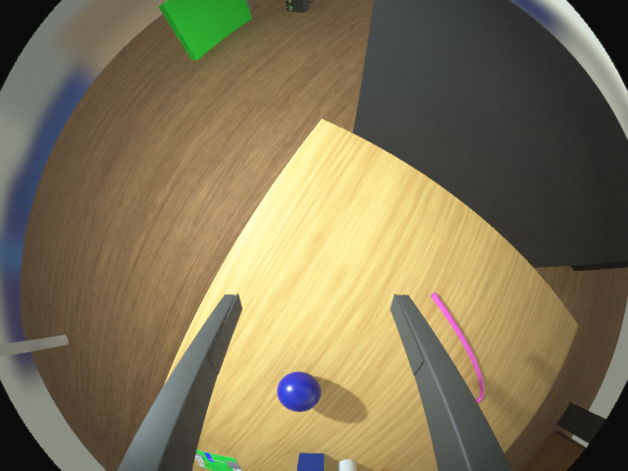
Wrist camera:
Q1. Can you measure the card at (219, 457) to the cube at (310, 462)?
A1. about 151 millimetres

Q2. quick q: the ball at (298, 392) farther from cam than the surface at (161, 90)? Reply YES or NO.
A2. NO

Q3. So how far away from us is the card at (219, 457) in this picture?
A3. about 174 millimetres

